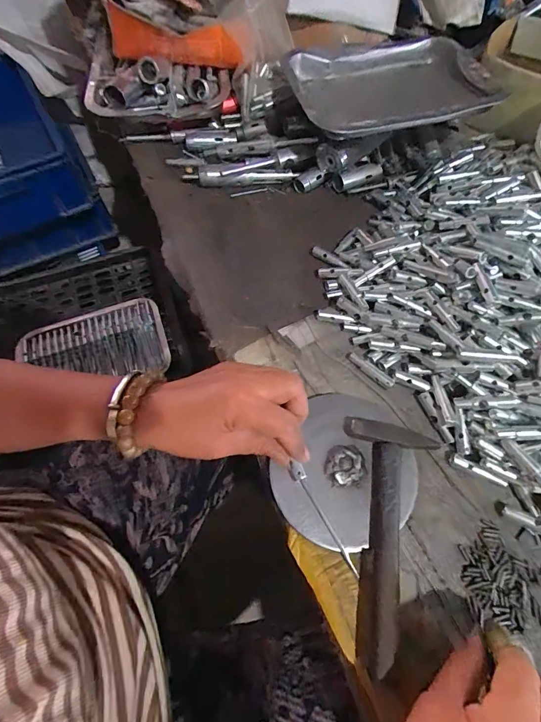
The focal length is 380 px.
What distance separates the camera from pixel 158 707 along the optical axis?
0.370 m

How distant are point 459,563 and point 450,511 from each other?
38mm

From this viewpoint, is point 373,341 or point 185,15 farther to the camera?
point 185,15

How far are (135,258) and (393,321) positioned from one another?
0.654 m

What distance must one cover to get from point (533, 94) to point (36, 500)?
79.8 centimetres

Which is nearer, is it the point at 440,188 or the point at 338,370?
the point at 338,370

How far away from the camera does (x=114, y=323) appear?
2.489 ft

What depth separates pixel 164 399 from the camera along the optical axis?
320 mm

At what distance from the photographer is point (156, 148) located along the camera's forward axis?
515mm

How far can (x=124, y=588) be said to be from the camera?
40.9 cm

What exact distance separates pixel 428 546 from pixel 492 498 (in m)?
0.076

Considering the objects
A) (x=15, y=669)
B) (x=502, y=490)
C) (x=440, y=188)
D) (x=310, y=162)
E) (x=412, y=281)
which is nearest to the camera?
(x=15, y=669)

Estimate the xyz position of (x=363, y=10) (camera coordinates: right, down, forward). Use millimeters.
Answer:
(132, -495, 487)

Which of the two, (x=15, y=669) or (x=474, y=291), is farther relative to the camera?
(x=474, y=291)

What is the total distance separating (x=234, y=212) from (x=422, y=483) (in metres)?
0.368

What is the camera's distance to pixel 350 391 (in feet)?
1.245

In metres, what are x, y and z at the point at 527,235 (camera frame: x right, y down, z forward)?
(0.259, -0.127, 0.356)

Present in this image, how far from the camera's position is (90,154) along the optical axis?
3.792 feet

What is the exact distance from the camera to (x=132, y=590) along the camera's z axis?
0.414 meters

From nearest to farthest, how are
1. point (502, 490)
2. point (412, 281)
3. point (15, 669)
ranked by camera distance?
1. point (15, 669)
2. point (502, 490)
3. point (412, 281)

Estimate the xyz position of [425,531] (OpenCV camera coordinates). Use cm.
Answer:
(13.2, 14.2, 33.0)

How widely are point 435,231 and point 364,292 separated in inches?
4.52

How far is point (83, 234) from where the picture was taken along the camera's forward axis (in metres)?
0.945
